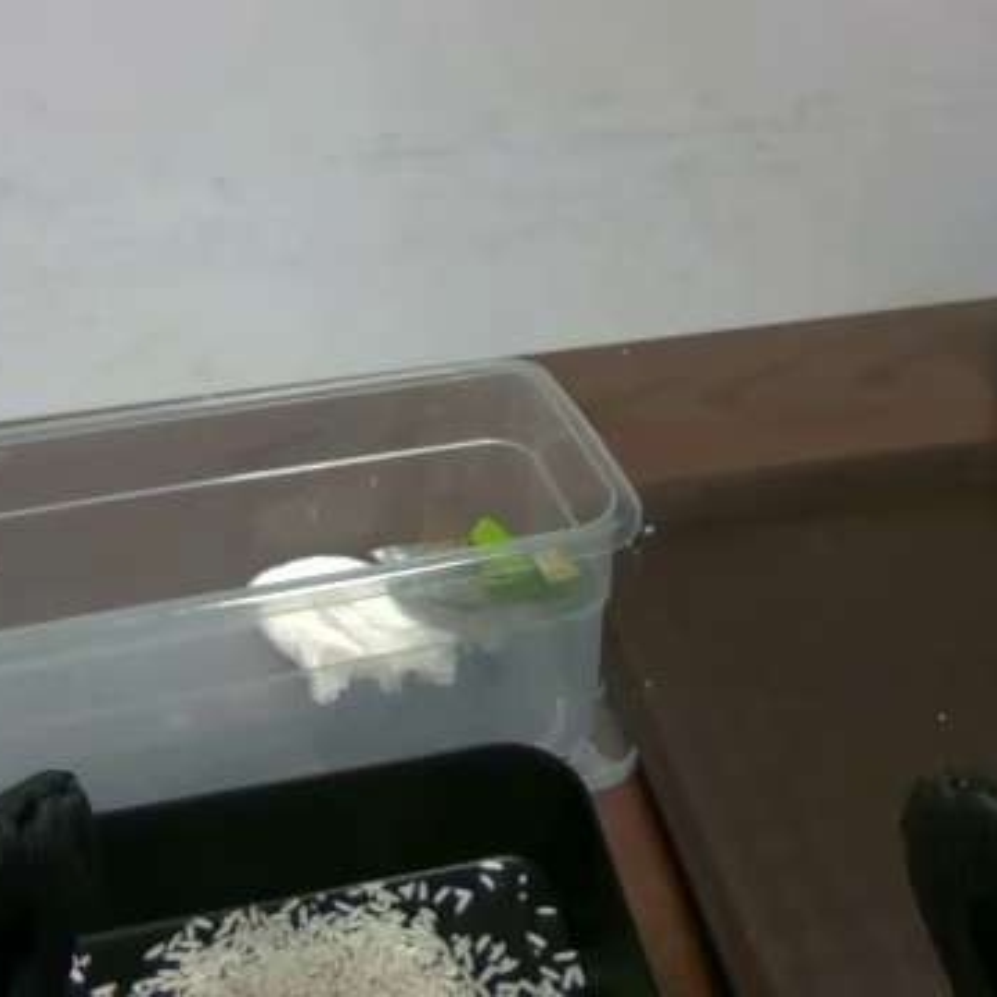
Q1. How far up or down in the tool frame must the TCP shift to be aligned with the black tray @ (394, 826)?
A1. You'd move 13.3 centimeters down.

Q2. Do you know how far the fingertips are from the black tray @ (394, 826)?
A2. 18.7 centimeters, roughly.

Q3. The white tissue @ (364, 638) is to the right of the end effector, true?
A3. No

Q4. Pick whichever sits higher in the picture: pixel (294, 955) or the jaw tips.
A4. The jaw tips are higher in the picture.

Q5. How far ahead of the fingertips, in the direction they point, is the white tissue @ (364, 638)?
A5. Estimated 14.4 centimeters.

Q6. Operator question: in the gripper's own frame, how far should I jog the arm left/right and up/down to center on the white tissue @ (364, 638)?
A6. Move 3.8 centimeters left and 7.8 centimeters down.

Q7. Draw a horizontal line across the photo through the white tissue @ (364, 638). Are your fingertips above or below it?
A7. The fingertips appear below the white tissue @ (364, 638) in the photo.

